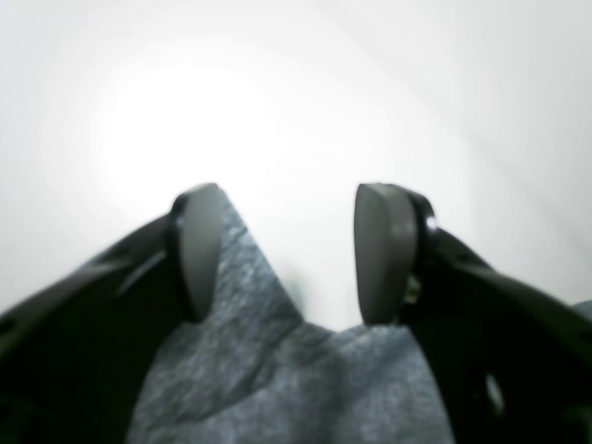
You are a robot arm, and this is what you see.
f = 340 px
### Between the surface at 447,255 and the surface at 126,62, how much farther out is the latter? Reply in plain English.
Approximately 6.9 cm.

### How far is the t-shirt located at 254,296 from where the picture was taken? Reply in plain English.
Around 15.2 cm.

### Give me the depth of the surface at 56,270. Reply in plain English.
Looks like 12.2 cm.

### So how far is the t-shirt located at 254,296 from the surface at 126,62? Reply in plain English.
I'd say 11.9 cm.

